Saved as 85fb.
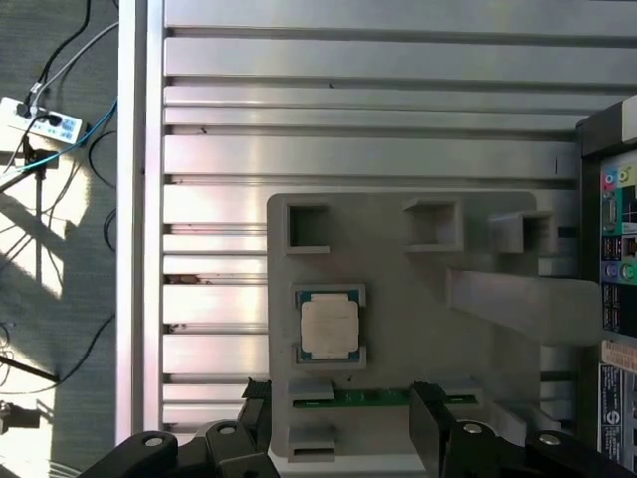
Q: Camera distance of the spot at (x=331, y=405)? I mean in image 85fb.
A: 28.4 centimetres
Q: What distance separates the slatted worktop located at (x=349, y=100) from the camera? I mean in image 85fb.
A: 32.0 centimetres
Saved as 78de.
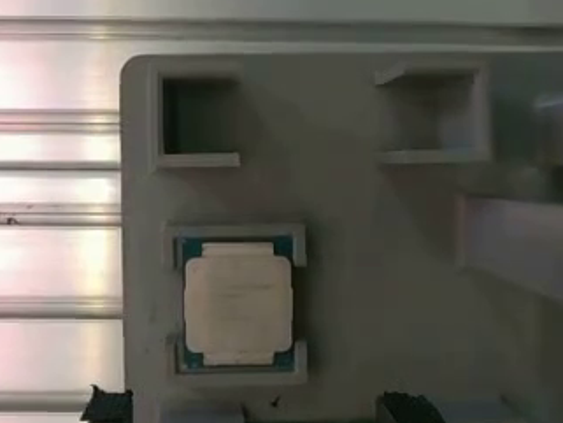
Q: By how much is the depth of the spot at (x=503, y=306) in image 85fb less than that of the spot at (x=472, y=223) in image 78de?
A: 7.4 centimetres
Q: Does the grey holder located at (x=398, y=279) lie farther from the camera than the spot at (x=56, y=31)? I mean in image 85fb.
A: no
